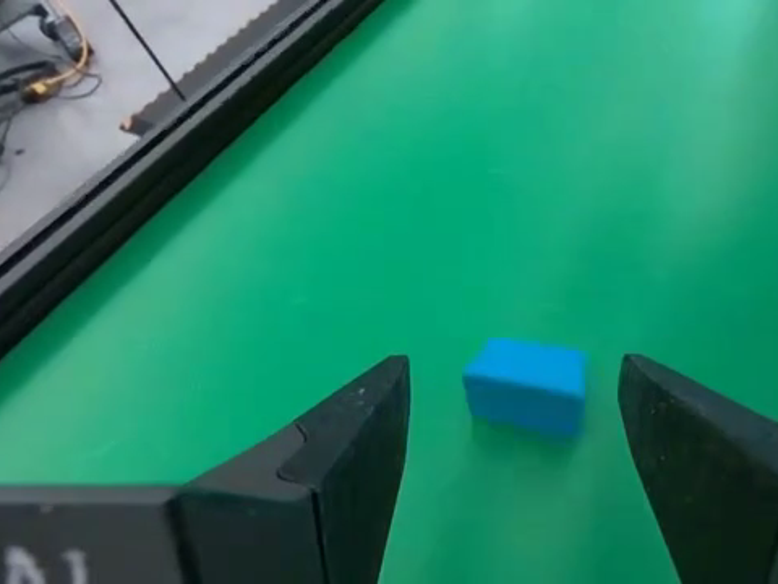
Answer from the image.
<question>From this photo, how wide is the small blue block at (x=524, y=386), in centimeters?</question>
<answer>3.0 centimeters</answer>
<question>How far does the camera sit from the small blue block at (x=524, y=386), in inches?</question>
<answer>5.2 inches</answer>
